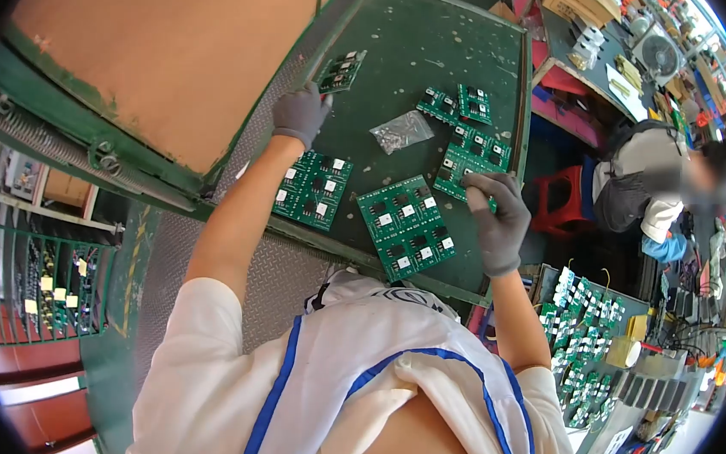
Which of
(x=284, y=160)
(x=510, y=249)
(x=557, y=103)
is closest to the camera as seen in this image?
(x=510, y=249)

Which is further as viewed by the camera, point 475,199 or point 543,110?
point 543,110

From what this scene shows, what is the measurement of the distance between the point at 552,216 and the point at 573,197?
0.19 metres

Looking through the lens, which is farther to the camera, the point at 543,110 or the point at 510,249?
the point at 543,110

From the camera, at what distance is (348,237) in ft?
1.64

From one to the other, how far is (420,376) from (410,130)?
437 mm

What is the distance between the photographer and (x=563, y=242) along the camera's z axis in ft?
3.61

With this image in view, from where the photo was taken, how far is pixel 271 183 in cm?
35.9

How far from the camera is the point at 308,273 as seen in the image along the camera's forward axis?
1.484 feet

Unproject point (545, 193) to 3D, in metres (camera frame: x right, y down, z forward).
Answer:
(1.062, -0.183, 1.273)

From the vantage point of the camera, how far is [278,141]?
14.69 inches

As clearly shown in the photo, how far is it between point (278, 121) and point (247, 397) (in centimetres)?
38.0

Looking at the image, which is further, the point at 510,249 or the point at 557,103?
the point at 557,103

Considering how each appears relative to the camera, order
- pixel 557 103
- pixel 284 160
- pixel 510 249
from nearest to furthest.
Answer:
pixel 510 249
pixel 284 160
pixel 557 103

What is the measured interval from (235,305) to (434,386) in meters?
0.21

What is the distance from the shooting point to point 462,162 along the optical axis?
48.4 cm

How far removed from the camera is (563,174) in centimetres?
112.8

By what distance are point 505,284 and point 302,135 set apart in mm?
366

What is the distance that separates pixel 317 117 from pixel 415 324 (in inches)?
13.20

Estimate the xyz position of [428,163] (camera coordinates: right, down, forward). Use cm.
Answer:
(13.1, -12.6, 51.1)

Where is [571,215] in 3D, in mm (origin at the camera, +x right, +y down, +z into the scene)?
(1050, -49, 1037)

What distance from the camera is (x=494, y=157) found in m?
0.48

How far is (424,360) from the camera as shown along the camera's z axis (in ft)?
0.74
